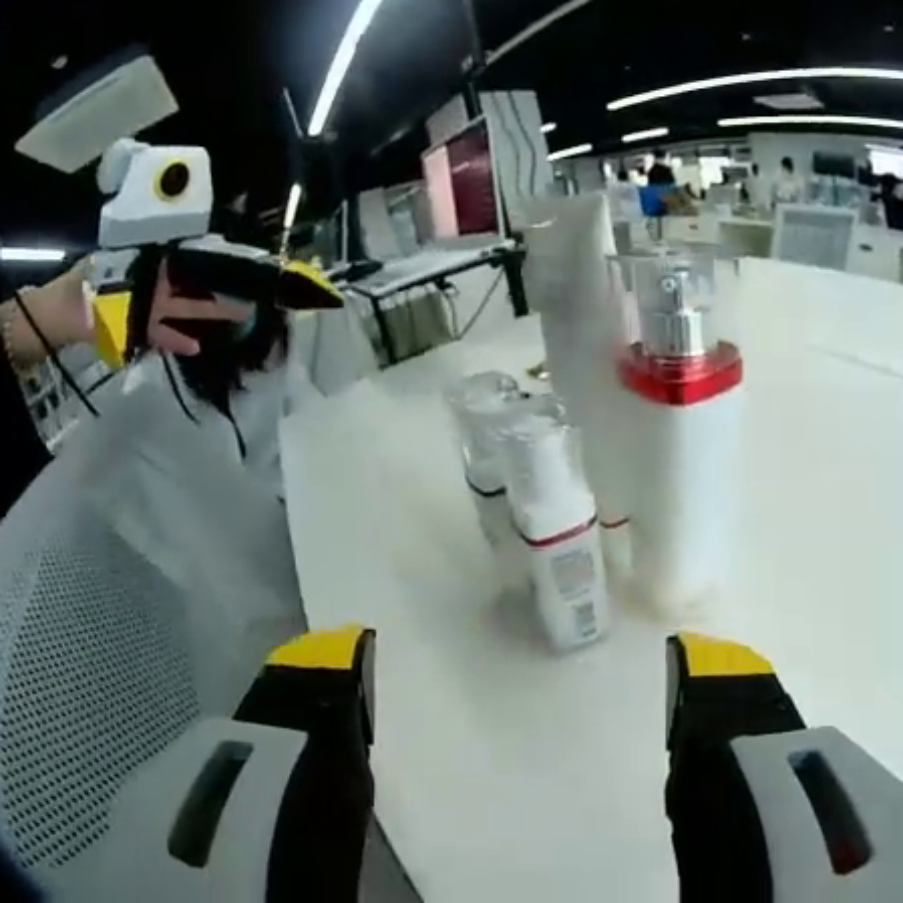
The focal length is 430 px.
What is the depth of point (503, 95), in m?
3.730
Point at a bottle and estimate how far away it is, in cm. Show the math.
Pixel: (550, 495)
Opposite edges: (521, 538), (595, 519)
Size in the image = √((595 - 521)² + (538 - 519)²) = 76 px
Physical size ≈ 2.6 cm
Distance from the camera = focal length · physical size / size in the image = 430 · 2.6 / 76 = 14.7 cm
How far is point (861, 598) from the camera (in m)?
0.156
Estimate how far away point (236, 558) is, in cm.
26.6
